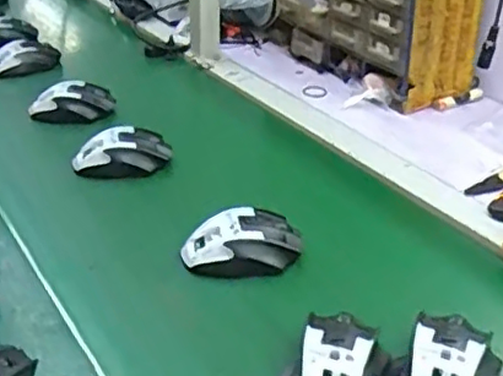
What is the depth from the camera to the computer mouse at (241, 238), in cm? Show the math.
Opposite edges: (180, 248), (302, 248)
Actual size across the view ≈ 12.1 cm
Size in the image = 302 - 180 = 122 px
Focal length ≈ 700 px
Depth = focal length * actual size / size in the image = 700 * 12.1 / 122 = 69.4 cm
